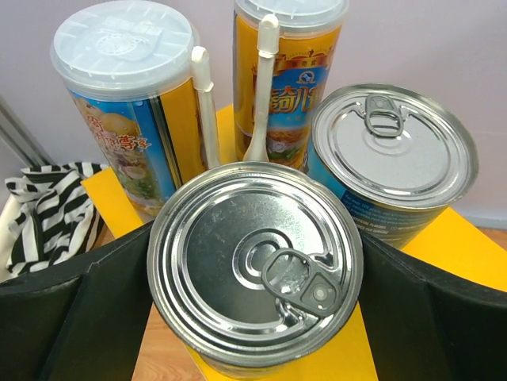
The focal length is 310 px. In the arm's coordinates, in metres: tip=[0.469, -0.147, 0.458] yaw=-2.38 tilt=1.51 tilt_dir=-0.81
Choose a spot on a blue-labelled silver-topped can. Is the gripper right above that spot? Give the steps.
Blue-labelled silver-topped can: at (392, 159)
Going straight down, the gripper lands at: (256, 231)
Gap right in the image ≈ 0.067 m
Gap up in the image ≈ 0.034 m
Image right, in the arm's axes = (cos(yaw), sin(yaw)) = (cos(-2.38), sin(-2.38)) = (-0.724, -0.690)
Image up, in the arm's axes = (-sin(yaw), cos(yaw)) = (0.690, -0.724)
Move = gap right · image right + gap up · image up = 0.067 · (-0.724, -0.690) + 0.034 · (0.690, -0.724) = (-0.025, -0.071) m
Target = tip + move = (0.469, -0.147) + (-0.025, -0.071) = (0.444, -0.218) m
Length of the move = √((-0.025)² + (-0.071)²) = 0.075 m
Lined up (within 0.02 m)? 0.075 ≥ 0.02, so no
